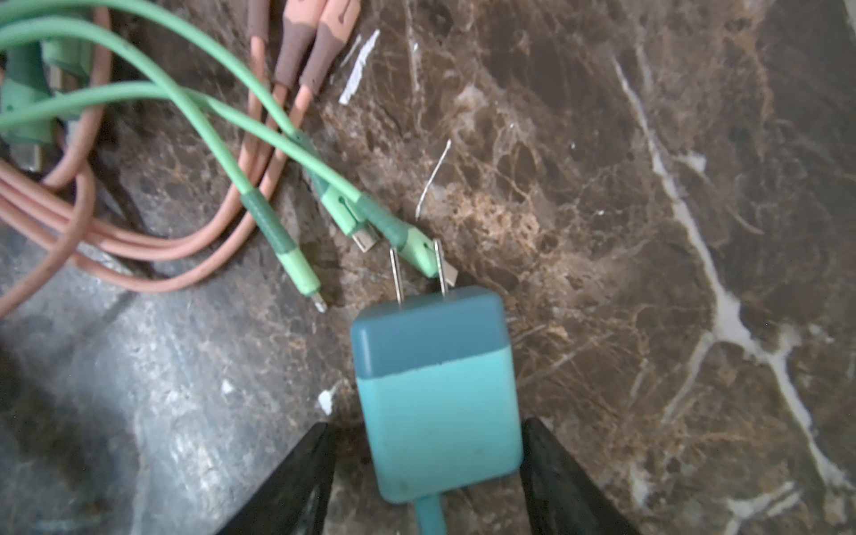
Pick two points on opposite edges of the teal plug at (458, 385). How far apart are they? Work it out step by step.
Real span ≈ 3.9 cm
Edges: (360, 398), (514, 378)
Apparent span = √((514 - 360)² + (398 - 378)²) = 155 px
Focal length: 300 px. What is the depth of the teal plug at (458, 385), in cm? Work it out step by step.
Depth = focal length × real span / apparent span = 300 × 3.9 / 155 = 7.5 cm
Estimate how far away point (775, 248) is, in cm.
11.6
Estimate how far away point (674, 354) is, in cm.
11.1
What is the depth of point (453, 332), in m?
0.076
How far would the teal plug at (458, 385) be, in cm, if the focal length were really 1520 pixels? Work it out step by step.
Depth = focal length × real span / apparent span = 1520 × 3.9 / 155 = 38.2 cm
